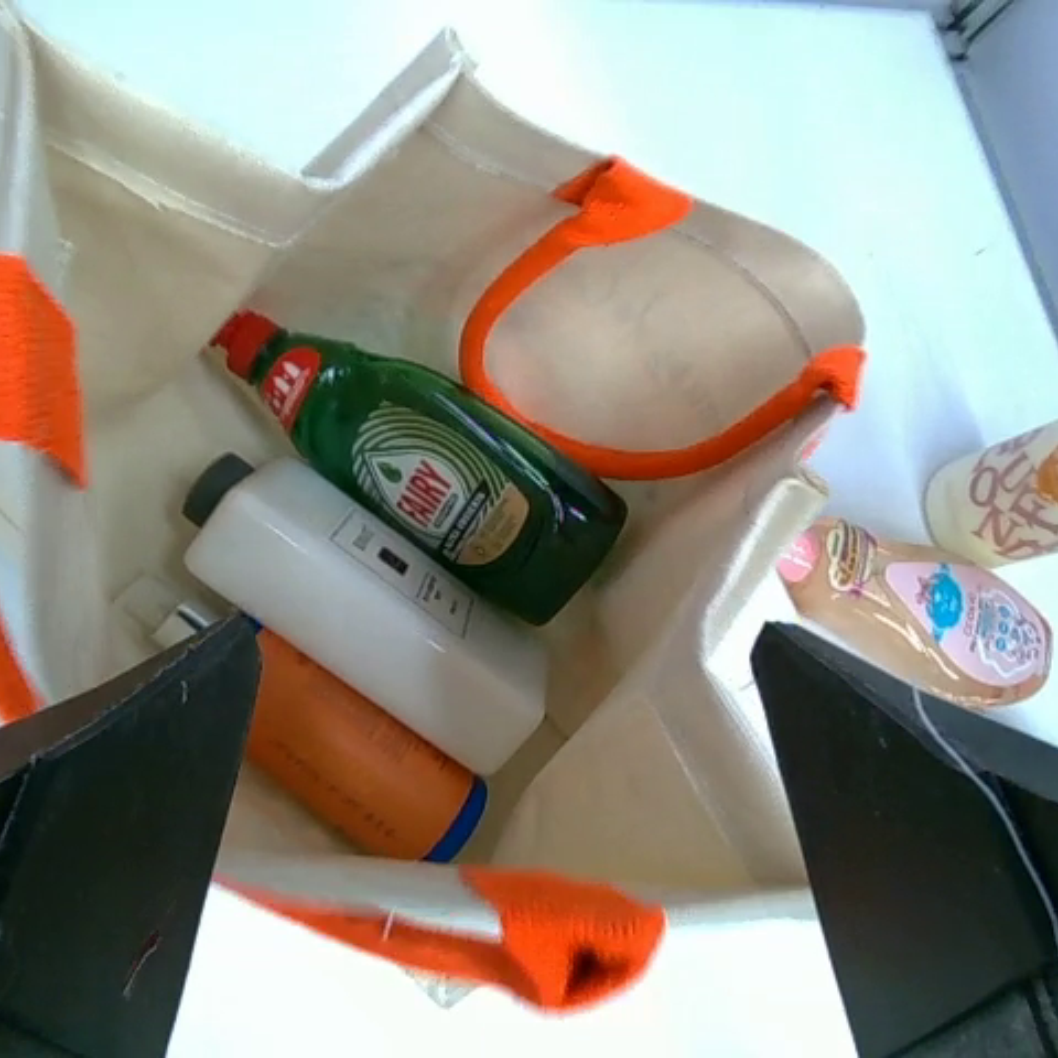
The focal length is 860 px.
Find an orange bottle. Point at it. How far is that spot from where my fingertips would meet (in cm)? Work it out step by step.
Where the fingertips would meet: at (512, 648), depth ~ 14.9 cm
Orange bottle: at (355, 761), depth ~ 36.4 cm
Forward = object depth - fingertip depth = 36.4 - 14.9 = 21.5 cm
Right of the fingertips ~ -6.9 cm
Down from the fingertips ~ 7.6 cm
Total distance = sqrt(forward**2 + right**2 + down**2) = sqrt(21.5**2 + (-6.9)**2 + 7.6**2) = 23.8 cm
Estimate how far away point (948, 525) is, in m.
0.56
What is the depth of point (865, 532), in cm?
49.7
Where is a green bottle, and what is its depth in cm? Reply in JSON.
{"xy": [441, 472], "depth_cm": 38.7}
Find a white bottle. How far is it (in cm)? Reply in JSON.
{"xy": [364, 607], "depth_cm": 36.3}
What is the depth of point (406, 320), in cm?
38.3
